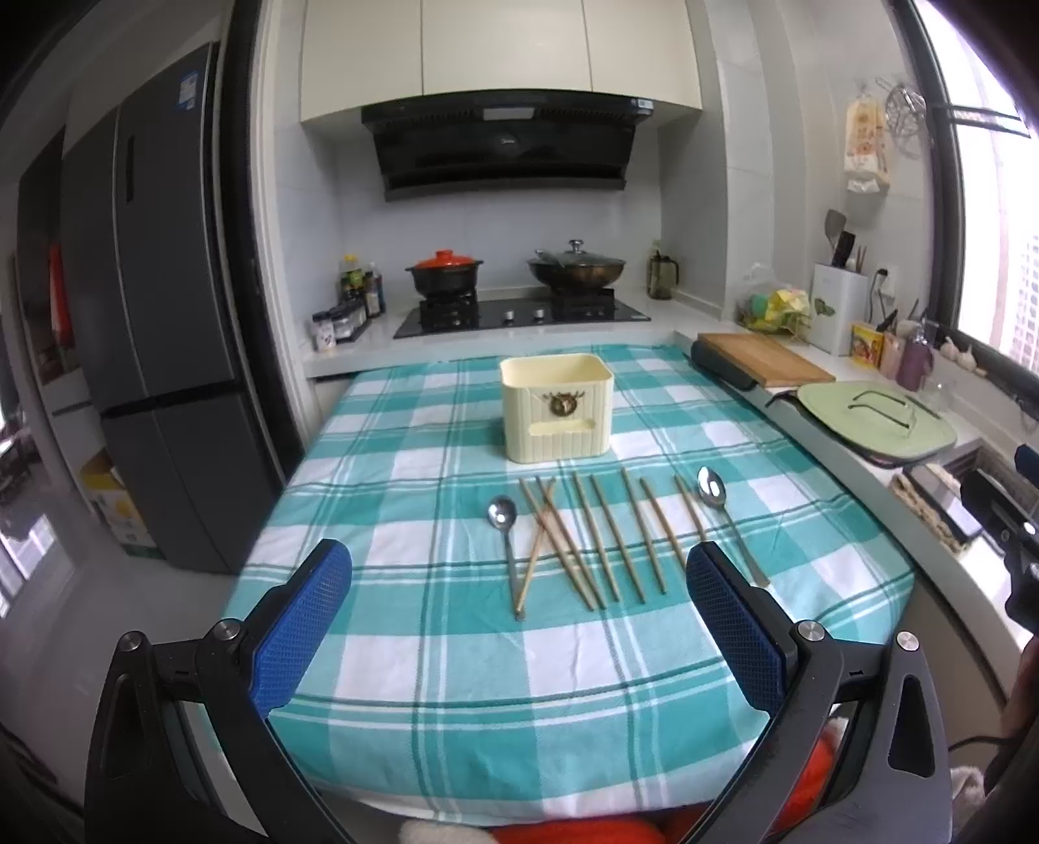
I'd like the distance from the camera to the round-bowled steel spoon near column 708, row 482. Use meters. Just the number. 0.486
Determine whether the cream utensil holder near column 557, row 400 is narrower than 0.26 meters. Yes
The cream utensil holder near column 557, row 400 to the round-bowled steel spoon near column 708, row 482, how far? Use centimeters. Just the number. 23.5
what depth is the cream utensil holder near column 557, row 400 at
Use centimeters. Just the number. 54.6
